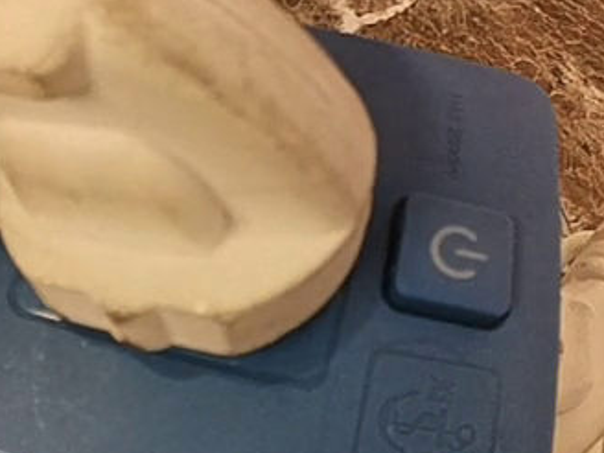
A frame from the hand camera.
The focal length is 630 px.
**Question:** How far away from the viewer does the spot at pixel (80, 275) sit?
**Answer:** It's roughly 5 cm from the lens.

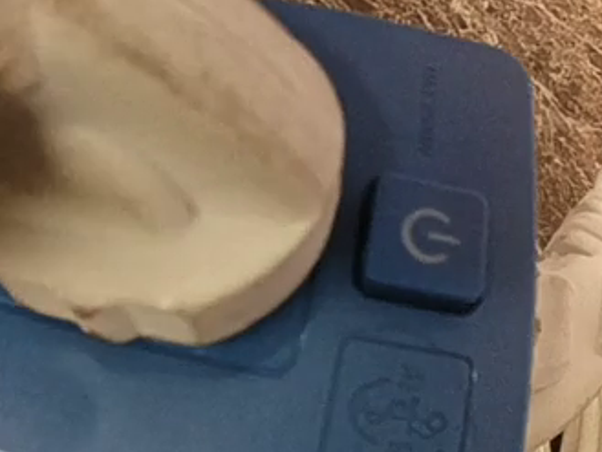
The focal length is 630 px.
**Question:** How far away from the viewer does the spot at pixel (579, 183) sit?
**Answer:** It's roughly 23 cm from the lens.

